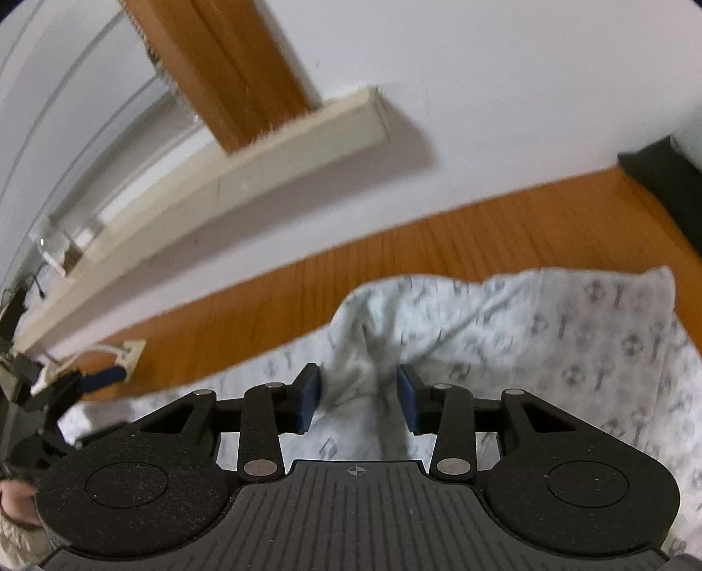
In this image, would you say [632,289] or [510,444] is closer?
[510,444]

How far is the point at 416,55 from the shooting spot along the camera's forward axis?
166 mm

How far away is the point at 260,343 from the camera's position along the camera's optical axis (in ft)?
0.806

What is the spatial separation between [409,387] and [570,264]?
0.143 metres

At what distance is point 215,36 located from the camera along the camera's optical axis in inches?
5.53

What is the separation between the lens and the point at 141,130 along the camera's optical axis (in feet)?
0.856

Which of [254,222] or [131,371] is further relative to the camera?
[131,371]

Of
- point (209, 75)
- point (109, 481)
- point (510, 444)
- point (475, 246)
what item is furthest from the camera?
point (475, 246)

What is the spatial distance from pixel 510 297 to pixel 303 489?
0.142 meters

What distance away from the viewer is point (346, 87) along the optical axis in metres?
0.182

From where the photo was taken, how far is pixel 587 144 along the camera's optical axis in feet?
0.643

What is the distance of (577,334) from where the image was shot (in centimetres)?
13.4

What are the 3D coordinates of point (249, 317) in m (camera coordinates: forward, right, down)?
(0.271, -0.093, 0.020)

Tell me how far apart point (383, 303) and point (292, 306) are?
0.094 metres

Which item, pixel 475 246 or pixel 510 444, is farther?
pixel 475 246

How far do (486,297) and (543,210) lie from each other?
0.102 meters

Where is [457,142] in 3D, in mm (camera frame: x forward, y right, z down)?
(210, 69, -107)

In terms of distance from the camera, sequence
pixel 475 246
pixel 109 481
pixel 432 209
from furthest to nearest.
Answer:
pixel 432 209 > pixel 475 246 > pixel 109 481

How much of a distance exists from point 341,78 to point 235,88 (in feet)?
0.222

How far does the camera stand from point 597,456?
0.169ft

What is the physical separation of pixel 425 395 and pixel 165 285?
322 millimetres

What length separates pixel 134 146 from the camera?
0.282m

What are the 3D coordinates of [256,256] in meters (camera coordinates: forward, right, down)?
(0.290, -0.094, -0.034)
